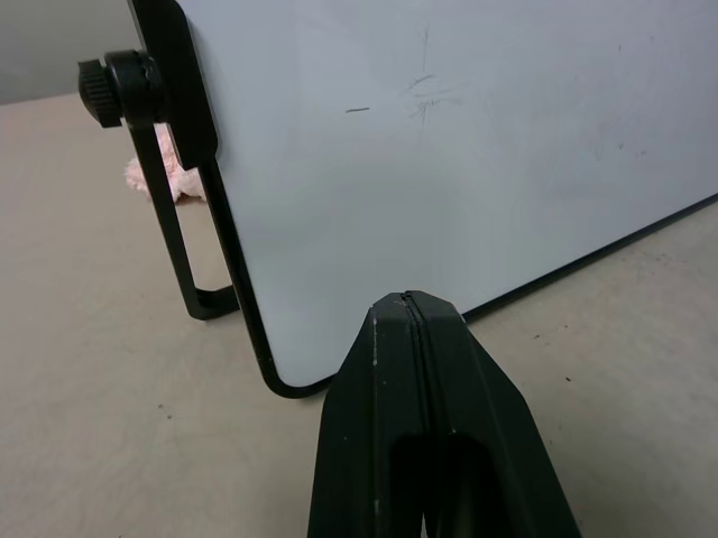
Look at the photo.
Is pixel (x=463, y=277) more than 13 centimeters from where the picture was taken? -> Yes.
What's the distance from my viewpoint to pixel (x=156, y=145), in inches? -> 5 inches.
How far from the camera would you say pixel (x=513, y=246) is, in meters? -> 0.18 meters.
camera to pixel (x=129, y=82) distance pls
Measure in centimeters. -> 10 centimeters.
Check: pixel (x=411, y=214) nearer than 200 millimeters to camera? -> Yes.
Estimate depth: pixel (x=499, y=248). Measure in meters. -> 0.18 meters.
